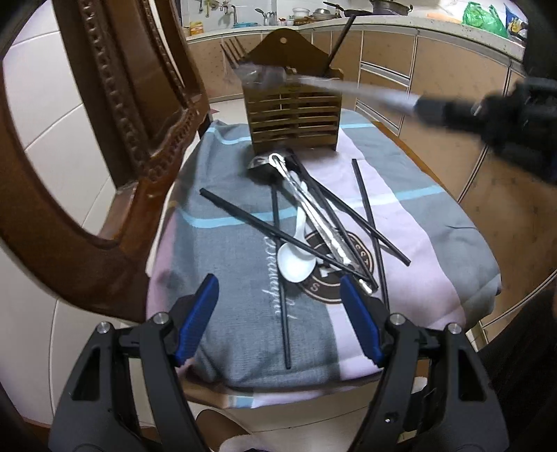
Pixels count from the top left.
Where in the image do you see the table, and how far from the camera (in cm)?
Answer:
[409, 179], 27.1 cm
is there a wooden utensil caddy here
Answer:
yes
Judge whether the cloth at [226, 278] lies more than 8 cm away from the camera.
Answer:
yes
